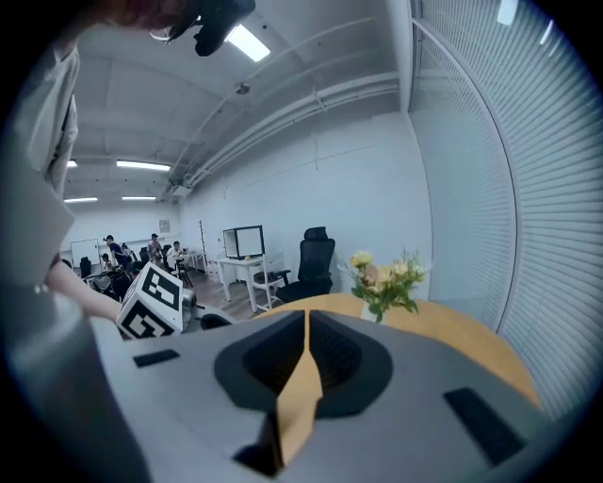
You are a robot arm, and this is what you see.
camera-to-surface at (215, 176) distance (feet): 11
closest between the surface at (344, 230) and the surface at (287, 242): surface at (344, 230)
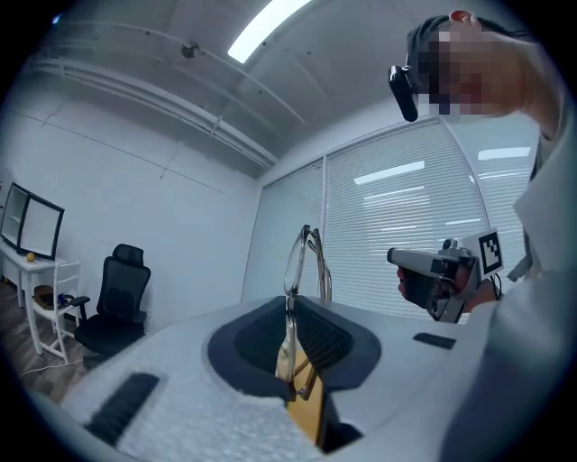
camera-to-surface at (253, 209) distance (feet): 7
closest between the surface at (352, 116) and the surface at (182, 249): surface at (352, 116)
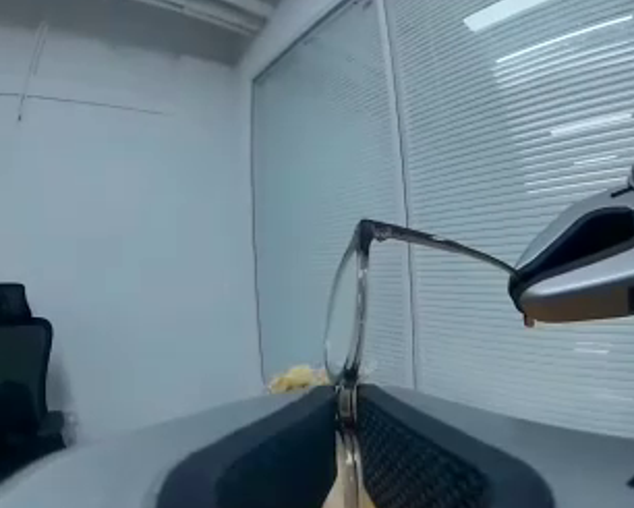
camera-to-surface at (102, 177) distance (feet): 5
closest between the surface at (216, 127) and the surface at (293, 345): surface at (293, 345)
